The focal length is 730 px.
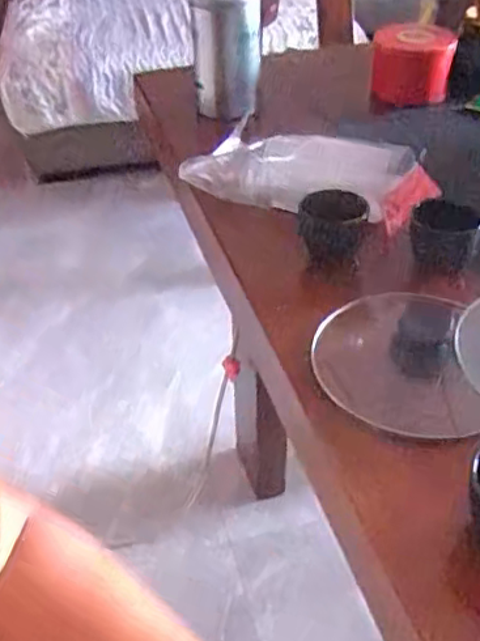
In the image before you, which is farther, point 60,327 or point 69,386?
point 60,327

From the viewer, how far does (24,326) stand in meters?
1.825

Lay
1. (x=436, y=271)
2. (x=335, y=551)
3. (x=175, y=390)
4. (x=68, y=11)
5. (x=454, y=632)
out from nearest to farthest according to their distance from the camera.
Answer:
(x=454, y=632) < (x=436, y=271) < (x=335, y=551) < (x=175, y=390) < (x=68, y=11)

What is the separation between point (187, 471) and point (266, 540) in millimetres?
210

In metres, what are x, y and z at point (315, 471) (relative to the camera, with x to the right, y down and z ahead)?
(0.052, 0.104, 0.511)

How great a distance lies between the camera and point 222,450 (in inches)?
53.24

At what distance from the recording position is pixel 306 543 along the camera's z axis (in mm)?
1221

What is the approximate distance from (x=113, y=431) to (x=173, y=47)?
120.2 centimetres

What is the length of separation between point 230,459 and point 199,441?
96 mm

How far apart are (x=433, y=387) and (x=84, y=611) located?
32.3 cm

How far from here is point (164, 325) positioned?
175.1cm

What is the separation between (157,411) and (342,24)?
1.209 m

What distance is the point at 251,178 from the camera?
2.425 feet

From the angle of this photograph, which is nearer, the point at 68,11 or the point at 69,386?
the point at 69,386

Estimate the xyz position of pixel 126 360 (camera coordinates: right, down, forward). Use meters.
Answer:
(-0.263, 0.092, 1.685)

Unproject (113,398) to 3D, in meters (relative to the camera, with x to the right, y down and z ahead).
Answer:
(-0.279, 0.170, 1.606)

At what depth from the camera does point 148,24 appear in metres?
2.291

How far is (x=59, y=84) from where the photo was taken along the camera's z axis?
2078 millimetres

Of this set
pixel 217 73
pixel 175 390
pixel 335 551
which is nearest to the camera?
pixel 217 73

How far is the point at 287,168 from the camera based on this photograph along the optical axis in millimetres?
724

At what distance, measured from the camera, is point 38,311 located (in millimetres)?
1893

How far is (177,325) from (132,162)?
804mm

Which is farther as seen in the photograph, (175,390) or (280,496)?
(175,390)
